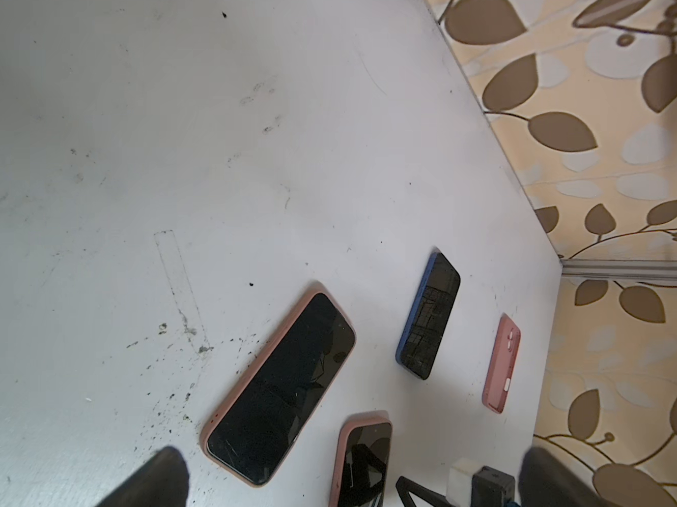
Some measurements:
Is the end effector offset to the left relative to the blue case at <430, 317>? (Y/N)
Y
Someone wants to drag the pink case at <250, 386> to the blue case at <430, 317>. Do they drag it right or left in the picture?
Right
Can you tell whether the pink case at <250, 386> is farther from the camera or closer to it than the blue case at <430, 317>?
Closer
